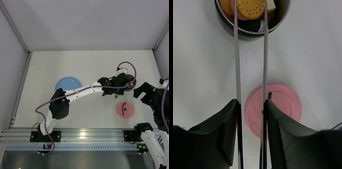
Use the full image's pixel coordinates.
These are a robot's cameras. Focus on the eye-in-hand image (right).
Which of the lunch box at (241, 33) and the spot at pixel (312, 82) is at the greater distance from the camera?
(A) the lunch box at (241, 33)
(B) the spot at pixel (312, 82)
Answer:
B
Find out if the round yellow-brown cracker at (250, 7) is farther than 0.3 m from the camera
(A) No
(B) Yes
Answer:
A
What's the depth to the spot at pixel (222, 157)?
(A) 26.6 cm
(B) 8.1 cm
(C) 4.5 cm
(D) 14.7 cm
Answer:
B
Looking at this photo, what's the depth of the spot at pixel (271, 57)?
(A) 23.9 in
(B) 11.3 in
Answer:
B
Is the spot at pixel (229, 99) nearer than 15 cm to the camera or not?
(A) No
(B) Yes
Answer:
A
